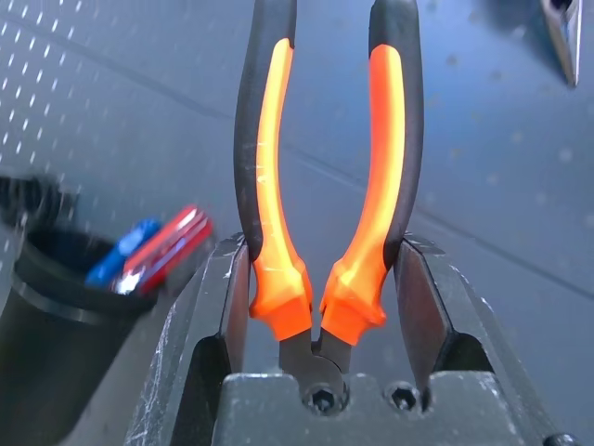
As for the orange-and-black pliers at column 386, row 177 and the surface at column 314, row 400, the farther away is the orange-and-black pliers at column 386, row 177.
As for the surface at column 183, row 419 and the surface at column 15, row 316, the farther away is the surface at column 15, row 316.
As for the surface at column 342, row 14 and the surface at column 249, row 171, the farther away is the surface at column 342, row 14.
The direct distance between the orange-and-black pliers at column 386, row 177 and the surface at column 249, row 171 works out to 0.045 m.
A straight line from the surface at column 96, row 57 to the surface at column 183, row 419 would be 0.363 m long.
